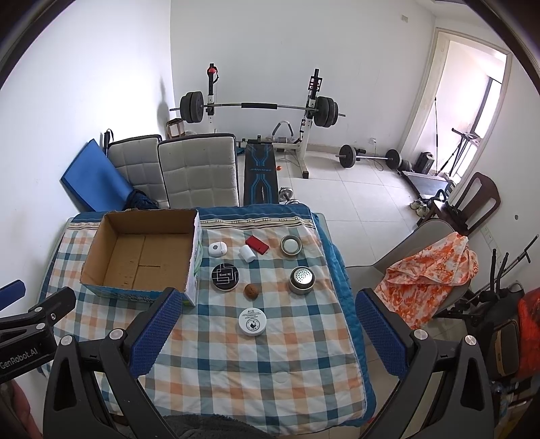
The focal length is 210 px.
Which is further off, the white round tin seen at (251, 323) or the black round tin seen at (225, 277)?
the black round tin
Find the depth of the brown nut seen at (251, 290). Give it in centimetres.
around 51.9 cm
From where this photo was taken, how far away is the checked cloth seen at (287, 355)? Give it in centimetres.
around 43.0 cm
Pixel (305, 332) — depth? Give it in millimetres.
around 468 mm
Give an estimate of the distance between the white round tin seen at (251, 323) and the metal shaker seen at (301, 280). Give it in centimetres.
around 16.5 cm
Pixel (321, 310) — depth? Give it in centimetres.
around 50.6 cm
